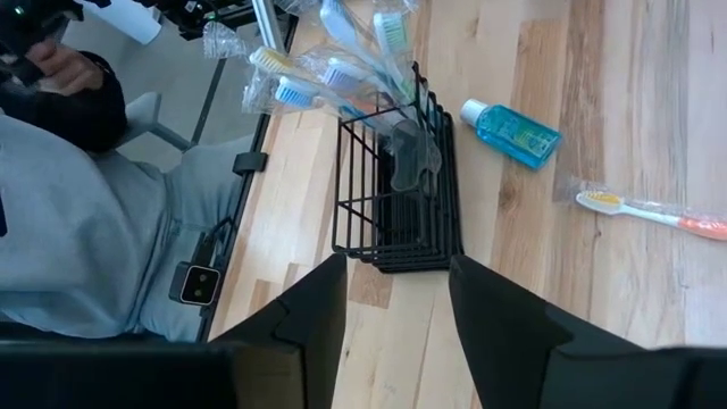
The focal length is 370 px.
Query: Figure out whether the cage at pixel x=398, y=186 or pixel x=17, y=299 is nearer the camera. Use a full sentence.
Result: Of pixel x=17, y=299 and the cage at pixel x=398, y=186, the shallower in depth is the cage at pixel x=398, y=186.
